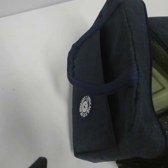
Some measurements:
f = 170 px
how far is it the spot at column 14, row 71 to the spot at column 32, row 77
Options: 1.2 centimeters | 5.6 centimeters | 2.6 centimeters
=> 2.6 centimeters
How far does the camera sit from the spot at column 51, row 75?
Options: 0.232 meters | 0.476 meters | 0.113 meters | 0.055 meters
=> 0.232 meters
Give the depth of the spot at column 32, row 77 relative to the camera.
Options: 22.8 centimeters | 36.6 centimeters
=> 22.8 centimeters
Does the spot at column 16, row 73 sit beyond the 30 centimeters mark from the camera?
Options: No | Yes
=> No
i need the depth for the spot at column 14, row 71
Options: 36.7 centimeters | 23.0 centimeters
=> 23.0 centimeters
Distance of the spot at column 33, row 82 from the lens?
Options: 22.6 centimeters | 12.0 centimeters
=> 22.6 centimeters
